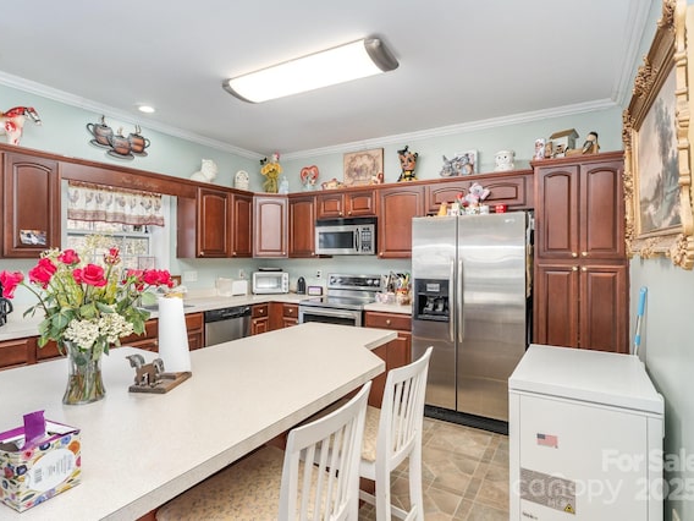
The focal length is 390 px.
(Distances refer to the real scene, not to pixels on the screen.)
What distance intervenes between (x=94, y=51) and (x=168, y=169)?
157 centimetres

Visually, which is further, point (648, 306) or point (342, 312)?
point (342, 312)

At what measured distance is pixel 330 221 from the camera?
4.43 m

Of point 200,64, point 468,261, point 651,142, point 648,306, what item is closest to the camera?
point 651,142

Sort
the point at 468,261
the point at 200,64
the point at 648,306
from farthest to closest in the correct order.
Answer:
the point at 468,261, the point at 200,64, the point at 648,306

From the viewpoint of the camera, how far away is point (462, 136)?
4005mm

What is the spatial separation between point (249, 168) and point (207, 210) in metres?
1.12

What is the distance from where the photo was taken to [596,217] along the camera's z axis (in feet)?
9.87

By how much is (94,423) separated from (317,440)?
2.27 feet

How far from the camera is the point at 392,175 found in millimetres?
4409

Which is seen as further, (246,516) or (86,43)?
(86,43)

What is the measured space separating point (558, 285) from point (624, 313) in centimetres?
46

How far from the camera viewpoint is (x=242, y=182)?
4.62 m

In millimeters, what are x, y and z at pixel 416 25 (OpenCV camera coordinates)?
(390, -1333, 2247)

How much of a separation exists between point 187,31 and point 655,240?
8.52 feet

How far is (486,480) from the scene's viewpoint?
2500mm

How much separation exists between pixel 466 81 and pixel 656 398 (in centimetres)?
237

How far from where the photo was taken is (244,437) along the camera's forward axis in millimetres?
1077

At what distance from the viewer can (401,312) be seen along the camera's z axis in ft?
12.1

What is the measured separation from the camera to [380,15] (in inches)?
84.9

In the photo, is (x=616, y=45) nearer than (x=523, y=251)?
Yes

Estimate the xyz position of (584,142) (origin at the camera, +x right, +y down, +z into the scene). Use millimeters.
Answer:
(2010, -998, 3393)

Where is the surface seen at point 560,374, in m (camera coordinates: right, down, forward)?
(0.96, 0.51, 1.80)
